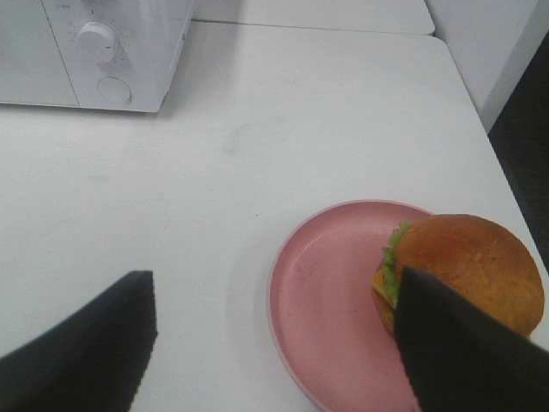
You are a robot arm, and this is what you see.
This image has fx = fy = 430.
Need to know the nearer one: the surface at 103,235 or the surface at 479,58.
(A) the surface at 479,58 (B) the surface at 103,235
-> B
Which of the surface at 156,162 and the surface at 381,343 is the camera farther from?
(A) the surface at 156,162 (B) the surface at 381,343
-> A
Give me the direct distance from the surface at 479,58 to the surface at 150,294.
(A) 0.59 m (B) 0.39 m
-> A
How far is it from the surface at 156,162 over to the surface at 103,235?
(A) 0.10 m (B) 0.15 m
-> A
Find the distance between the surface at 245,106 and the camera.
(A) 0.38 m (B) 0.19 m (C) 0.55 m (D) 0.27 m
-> C
